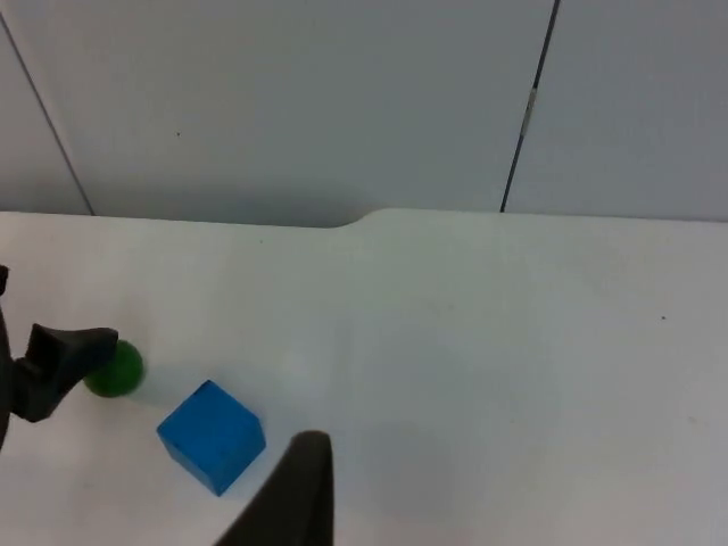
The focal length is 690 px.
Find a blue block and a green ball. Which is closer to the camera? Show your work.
Blue block: pixel (211, 435), depth ≈ 46.9 cm
Green ball: pixel (122, 374), depth ≈ 52.1 cm
Depths: 46.9 < 52.1
Closer to the camera: blue block
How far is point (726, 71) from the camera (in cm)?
51.1
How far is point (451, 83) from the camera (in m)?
0.538
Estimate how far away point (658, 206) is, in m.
0.646
